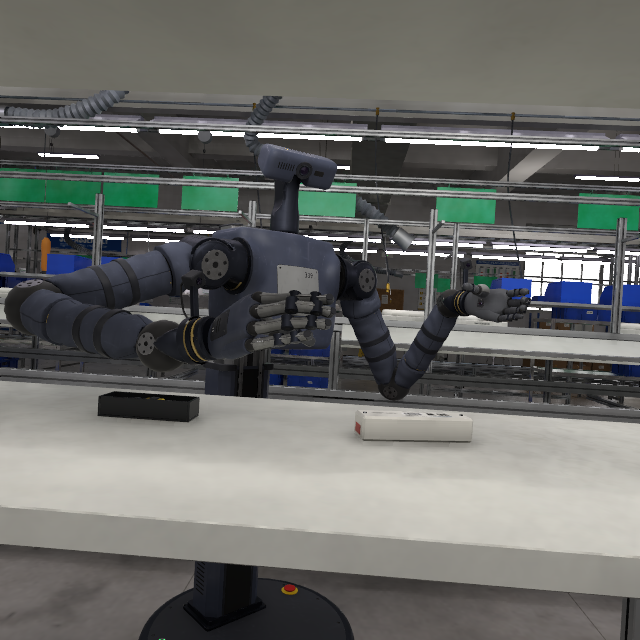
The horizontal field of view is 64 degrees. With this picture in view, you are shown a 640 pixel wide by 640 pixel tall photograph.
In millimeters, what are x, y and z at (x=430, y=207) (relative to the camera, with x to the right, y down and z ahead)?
(2627, -2675, 12243)

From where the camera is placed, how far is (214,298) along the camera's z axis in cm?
119.9

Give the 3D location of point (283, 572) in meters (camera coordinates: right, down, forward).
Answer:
(-0.149, 1.033, 2.106)

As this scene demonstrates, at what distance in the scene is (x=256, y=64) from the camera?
0.509 metres

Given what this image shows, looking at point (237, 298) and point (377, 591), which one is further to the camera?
point (377, 591)

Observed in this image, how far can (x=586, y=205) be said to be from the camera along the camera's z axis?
2.742 m

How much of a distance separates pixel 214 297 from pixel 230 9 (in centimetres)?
82.4

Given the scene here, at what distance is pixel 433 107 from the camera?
115.87 inches

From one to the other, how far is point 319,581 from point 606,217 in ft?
7.560

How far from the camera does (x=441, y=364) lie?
6979 mm

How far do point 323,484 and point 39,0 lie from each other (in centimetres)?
47.8

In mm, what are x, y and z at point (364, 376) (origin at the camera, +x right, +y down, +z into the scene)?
(251, 318, 2901)

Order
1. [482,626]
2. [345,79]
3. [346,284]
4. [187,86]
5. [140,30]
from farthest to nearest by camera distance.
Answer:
[482,626]
[346,284]
[187,86]
[345,79]
[140,30]

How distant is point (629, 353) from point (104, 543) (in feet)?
7.161

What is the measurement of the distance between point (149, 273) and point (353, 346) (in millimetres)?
1156

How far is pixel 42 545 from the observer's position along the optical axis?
0.384 meters

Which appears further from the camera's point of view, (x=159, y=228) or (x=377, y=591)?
(x=159, y=228)

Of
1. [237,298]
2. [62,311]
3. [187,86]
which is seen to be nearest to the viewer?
[187,86]

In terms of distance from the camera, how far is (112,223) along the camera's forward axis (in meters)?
7.054

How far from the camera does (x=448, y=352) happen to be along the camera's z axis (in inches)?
78.55

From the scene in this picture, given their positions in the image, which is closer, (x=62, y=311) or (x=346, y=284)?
(x=62, y=311)

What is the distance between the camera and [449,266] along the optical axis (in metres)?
12.225

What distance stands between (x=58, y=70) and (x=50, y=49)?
4.7cm
